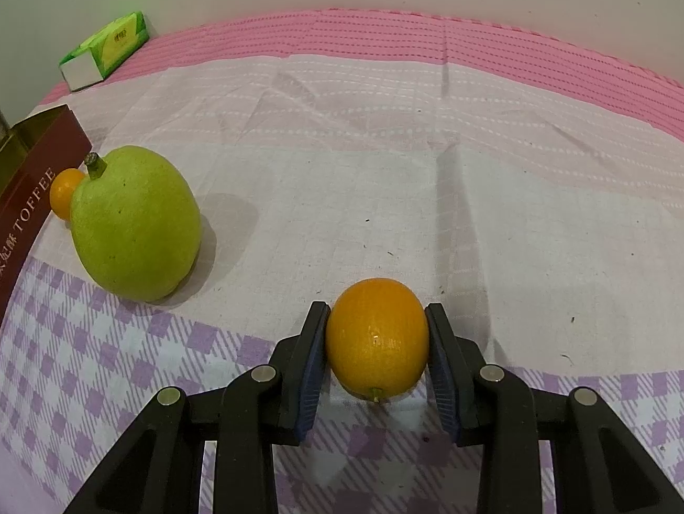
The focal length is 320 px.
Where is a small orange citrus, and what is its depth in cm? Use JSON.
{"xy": [376, 330], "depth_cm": 9.4}
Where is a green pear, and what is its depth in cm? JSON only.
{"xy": [134, 223], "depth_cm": 9.5}
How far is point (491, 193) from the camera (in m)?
0.154
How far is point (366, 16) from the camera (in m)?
0.314
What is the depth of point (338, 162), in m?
0.174
